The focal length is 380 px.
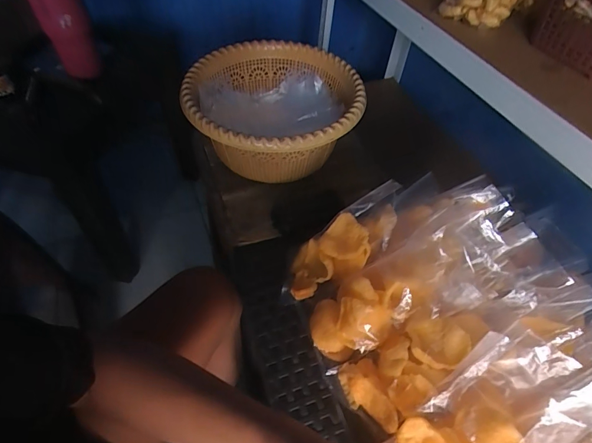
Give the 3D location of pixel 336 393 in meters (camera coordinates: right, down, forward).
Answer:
(0.044, 0.187, 0.410)

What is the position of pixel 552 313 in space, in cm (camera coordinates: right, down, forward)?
(26.0, 9.4, 38.2)

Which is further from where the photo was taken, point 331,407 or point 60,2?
point 60,2

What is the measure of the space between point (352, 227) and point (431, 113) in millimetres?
1000

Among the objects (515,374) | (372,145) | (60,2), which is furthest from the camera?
(372,145)

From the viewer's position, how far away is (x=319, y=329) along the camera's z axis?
42.9cm

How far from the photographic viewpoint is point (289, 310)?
0.471 m

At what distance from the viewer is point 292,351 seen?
0.439 metres

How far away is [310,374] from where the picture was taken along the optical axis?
1.384 ft

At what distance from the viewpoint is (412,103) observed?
50.56 inches

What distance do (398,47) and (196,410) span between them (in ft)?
3.706

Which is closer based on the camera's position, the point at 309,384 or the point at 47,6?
the point at 309,384

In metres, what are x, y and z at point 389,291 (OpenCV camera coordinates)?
(0.098, 0.074, 0.395)

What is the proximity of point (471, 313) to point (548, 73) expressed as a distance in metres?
0.425

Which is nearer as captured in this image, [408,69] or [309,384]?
[309,384]

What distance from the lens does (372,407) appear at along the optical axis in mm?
386

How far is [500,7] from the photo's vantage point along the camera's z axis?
0.605 meters

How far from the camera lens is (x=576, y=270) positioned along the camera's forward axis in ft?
1.382

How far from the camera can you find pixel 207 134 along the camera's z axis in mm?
500

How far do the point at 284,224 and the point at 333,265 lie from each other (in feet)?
0.444

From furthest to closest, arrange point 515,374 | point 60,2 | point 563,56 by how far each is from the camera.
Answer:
point 60,2, point 563,56, point 515,374

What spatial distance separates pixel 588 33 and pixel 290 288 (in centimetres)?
55.3

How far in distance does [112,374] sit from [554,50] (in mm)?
721
